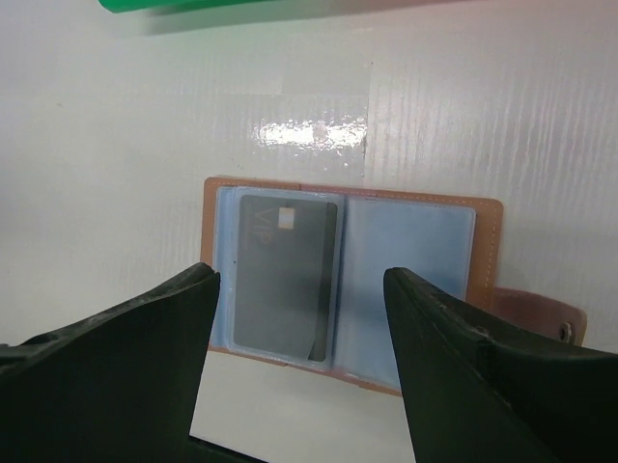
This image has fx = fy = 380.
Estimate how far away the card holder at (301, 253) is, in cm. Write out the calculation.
Physical size ~ 10.4 cm
Opposite edges: (338, 377), (354, 190)
Size in the image = sqrt((354 - 338)**2 + (377 - 190)**2) = 188 px
Distance from the camera = focal length * physical size / size in the image = 380 * 10.4 / 188 = 21.0 cm
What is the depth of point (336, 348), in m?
0.200
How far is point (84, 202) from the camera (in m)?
0.261
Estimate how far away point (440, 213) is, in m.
0.184
